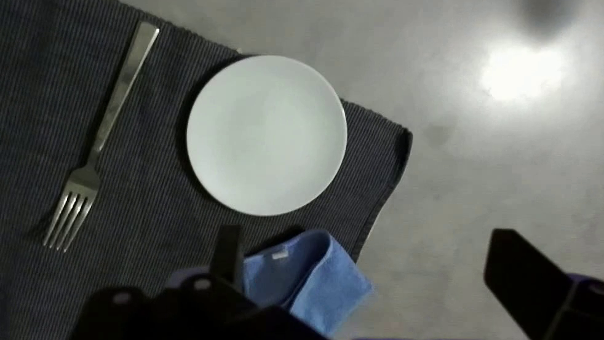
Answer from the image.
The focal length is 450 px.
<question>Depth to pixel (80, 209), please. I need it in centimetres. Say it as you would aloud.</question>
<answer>thirty-eight centimetres</answer>
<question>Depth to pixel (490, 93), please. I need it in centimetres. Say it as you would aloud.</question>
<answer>forty-five centimetres</answer>
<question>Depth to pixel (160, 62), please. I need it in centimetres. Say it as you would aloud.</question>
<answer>thirty-seven centimetres</answer>
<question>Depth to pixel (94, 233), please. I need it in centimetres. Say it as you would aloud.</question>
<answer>thirty-nine centimetres</answer>
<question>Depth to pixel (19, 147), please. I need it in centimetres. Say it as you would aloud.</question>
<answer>thirty-six centimetres</answer>
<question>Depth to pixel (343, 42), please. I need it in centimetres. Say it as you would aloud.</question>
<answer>forty centimetres</answer>
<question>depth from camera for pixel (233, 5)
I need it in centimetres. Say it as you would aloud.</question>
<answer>thirty-seven centimetres</answer>
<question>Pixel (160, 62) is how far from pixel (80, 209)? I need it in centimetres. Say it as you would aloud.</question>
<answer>fourteen centimetres</answer>
